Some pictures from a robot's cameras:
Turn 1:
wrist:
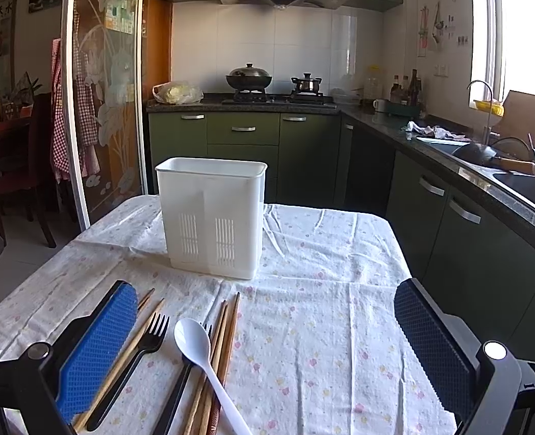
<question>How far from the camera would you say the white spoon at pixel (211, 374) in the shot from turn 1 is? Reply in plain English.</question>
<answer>From the lens, the white spoon at pixel (211, 374) in the shot from turn 1 is about 10.9 inches away.</answer>
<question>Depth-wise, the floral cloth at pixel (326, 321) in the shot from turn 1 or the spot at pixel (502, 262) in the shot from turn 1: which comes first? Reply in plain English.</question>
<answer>Weighing the floral cloth at pixel (326, 321) in the shot from turn 1 against the spot at pixel (502, 262) in the shot from turn 1 for camera distance, the nearer is the floral cloth at pixel (326, 321) in the shot from turn 1.</answer>
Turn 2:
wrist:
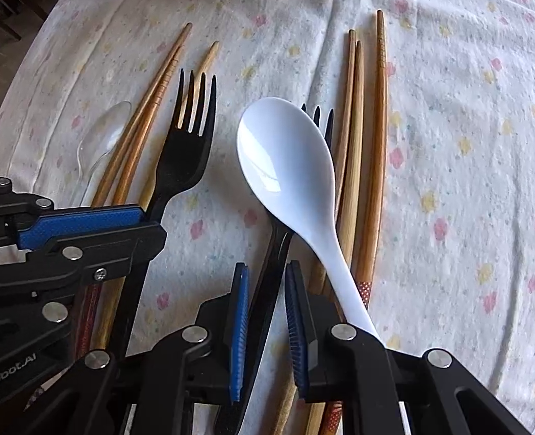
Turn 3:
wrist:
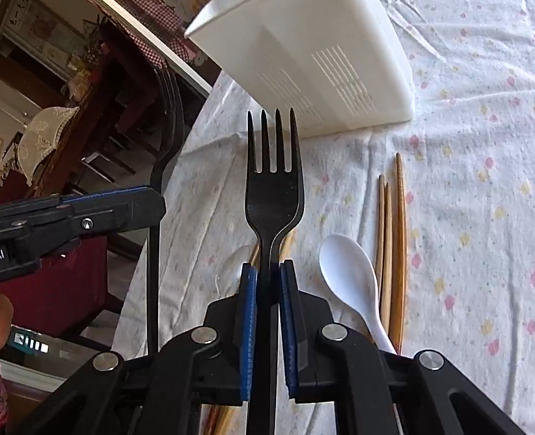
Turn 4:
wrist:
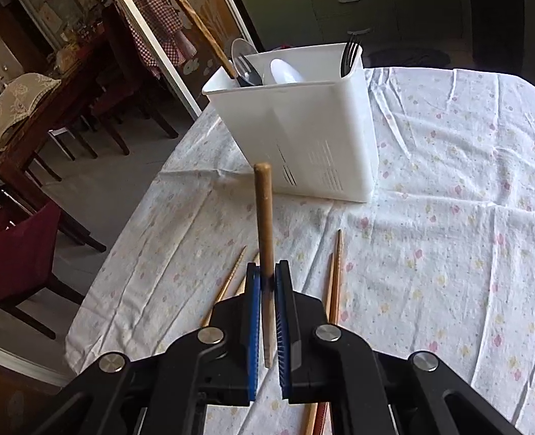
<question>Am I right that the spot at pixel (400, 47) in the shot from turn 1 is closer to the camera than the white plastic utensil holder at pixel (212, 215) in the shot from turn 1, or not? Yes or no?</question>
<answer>no</answer>
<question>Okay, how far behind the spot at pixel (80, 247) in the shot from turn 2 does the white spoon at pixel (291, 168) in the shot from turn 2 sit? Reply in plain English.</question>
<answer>From the viewpoint, the white spoon at pixel (291, 168) in the shot from turn 2 is farther than the spot at pixel (80, 247) in the shot from turn 2 by approximately 1.4 inches.</answer>
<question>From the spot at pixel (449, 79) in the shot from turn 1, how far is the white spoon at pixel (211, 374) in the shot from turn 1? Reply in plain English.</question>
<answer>Measured in 3D, the distance from the spot at pixel (449, 79) in the shot from turn 1 to the white spoon at pixel (211, 374) in the shot from turn 1 is 73.9 inches.</answer>
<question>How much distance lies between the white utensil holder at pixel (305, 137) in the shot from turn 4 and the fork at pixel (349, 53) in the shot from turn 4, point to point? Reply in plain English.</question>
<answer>A straight line from the white utensil holder at pixel (305, 137) in the shot from turn 4 to the fork at pixel (349, 53) in the shot from turn 4 would be 3.3 inches long.</answer>
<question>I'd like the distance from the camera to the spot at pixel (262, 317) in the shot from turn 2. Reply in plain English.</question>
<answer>The camera depth at the spot at pixel (262, 317) in the shot from turn 2 is 5.3 inches.</answer>
